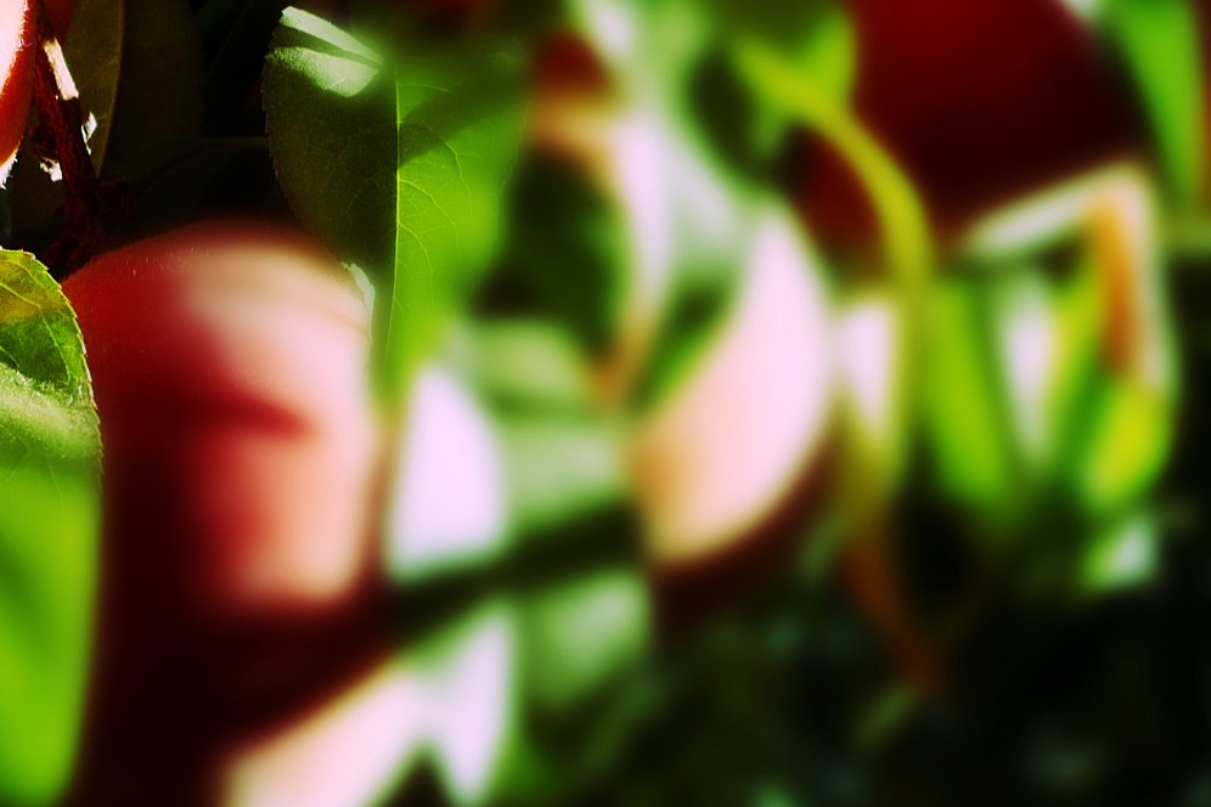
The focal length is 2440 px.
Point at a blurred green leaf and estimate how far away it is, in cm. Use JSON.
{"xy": [395, 171], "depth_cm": 24.5}
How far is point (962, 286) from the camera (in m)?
0.28
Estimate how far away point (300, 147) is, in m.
0.25
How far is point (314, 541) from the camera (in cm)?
25.1
